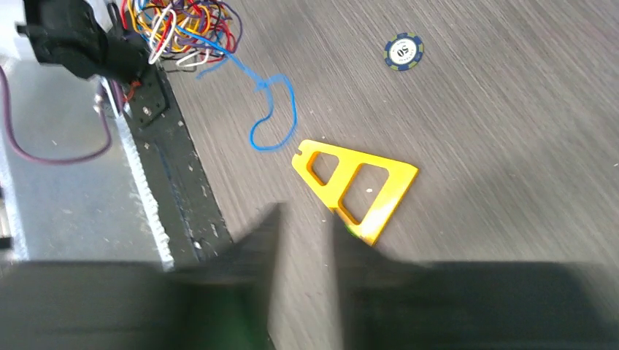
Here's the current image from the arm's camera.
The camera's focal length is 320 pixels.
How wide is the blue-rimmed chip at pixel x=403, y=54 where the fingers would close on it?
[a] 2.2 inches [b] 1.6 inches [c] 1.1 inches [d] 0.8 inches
b
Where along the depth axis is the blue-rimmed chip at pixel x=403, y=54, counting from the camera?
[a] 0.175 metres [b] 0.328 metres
b
